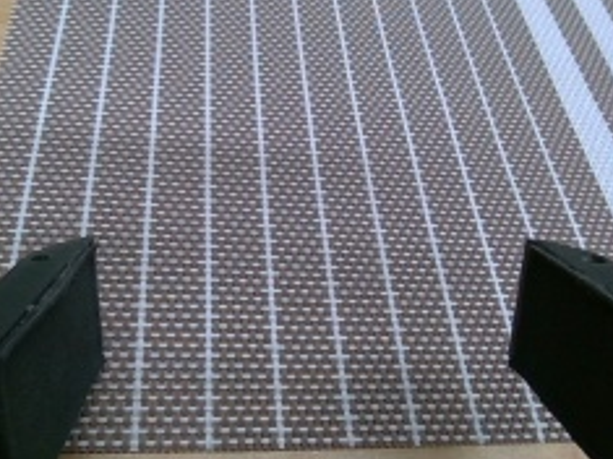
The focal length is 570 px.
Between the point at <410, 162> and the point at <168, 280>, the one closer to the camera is the point at <168, 280>.
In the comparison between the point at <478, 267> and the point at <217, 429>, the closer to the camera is the point at <217, 429>.
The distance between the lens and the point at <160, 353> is 4.1 in.
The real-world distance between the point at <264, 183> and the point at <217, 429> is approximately 2.2 in.
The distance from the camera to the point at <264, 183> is 5.2 in.
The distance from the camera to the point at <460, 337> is 4.8 in.
